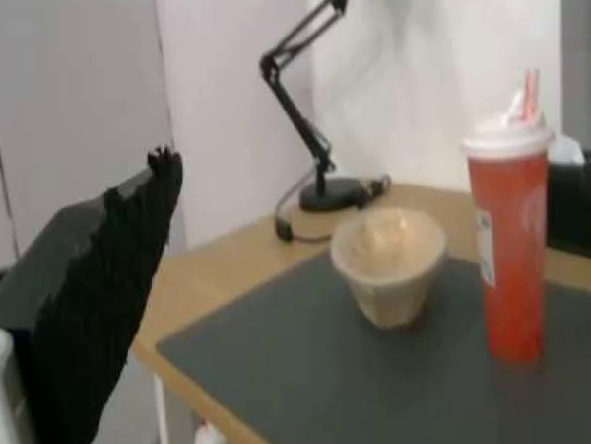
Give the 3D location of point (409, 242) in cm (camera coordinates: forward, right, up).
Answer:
(68.4, 16.6, -2.2)

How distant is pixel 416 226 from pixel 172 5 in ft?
2.898

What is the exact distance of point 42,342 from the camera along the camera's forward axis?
0.073 meters

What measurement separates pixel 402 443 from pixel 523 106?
10.54 inches

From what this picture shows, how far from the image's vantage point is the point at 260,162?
55.28 inches

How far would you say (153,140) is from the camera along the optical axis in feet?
4.325

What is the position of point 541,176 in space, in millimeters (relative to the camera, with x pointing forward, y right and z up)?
(438, 238, 33)

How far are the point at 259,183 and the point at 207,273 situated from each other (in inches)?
23.84

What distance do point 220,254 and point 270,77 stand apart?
1.219ft

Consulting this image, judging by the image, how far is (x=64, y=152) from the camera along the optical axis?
118.4cm

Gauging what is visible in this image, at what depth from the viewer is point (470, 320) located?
0.578m

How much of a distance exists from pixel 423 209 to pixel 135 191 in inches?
35.91

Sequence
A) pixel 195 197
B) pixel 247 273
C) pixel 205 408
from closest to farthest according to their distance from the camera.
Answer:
1. pixel 205 408
2. pixel 247 273
3. pixel 195 197

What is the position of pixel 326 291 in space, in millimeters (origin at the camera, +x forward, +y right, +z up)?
(705, 47, -75)

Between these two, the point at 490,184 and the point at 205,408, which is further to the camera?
the point at 205,408

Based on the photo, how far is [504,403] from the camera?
44.6 centimetres

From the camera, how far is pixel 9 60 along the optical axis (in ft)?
3.583

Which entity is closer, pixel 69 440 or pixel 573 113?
pixel 69 440

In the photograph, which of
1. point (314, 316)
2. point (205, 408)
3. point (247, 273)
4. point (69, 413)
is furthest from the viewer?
point (247, 273)

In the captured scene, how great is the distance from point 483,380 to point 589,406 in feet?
0.319

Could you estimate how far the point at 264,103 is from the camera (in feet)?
4.489

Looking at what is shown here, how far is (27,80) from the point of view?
111.8 cm

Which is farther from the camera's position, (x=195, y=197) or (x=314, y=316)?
(x=195, y=197)
